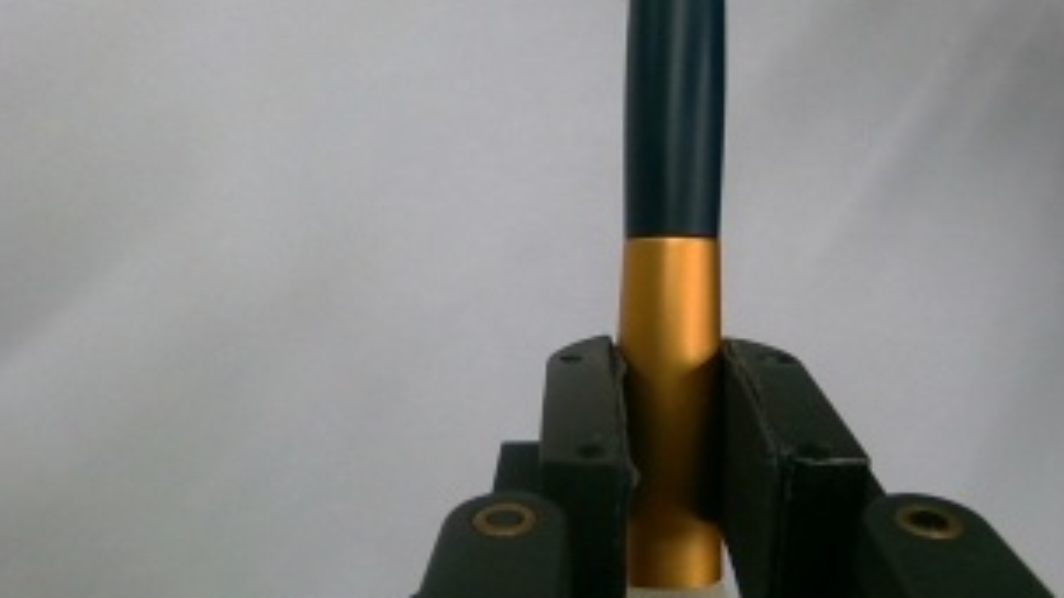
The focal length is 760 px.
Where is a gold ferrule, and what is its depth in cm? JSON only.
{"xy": [670, 267], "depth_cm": 8.4}
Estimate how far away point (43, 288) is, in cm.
16.8
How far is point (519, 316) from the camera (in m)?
0.20
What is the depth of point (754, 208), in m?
0.24
